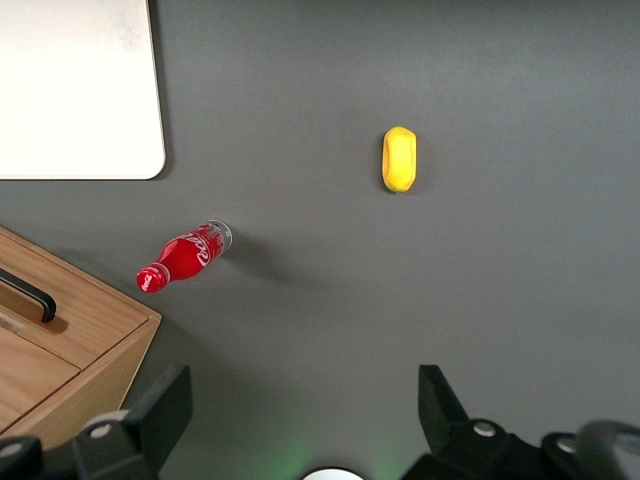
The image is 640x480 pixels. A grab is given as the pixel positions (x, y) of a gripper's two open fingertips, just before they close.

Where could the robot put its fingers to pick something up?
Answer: [[375, 160], [421, 158]]

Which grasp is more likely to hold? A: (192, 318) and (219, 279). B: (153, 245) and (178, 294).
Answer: B

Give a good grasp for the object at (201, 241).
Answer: [[151, 250], [180, 286]]

